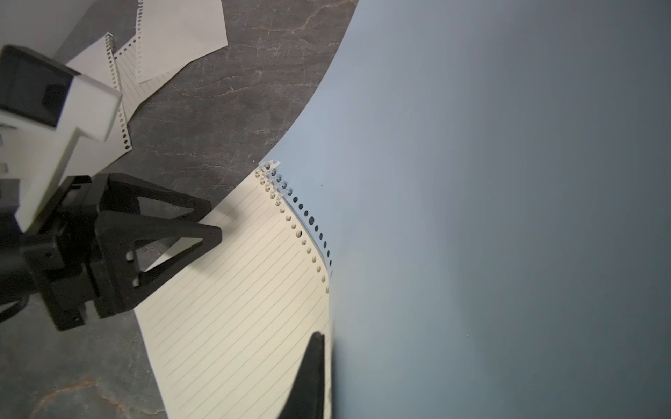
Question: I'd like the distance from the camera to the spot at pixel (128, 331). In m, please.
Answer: 0.229 m

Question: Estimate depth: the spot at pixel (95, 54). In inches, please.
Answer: 15.1 in

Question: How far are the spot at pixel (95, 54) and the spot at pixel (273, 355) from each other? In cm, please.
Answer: 52.1 cm

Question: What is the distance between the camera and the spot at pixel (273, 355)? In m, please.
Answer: 0.190 m

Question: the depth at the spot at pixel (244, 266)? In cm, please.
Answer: 21.8 cm

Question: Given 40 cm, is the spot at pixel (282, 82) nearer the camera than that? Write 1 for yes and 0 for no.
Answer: 1

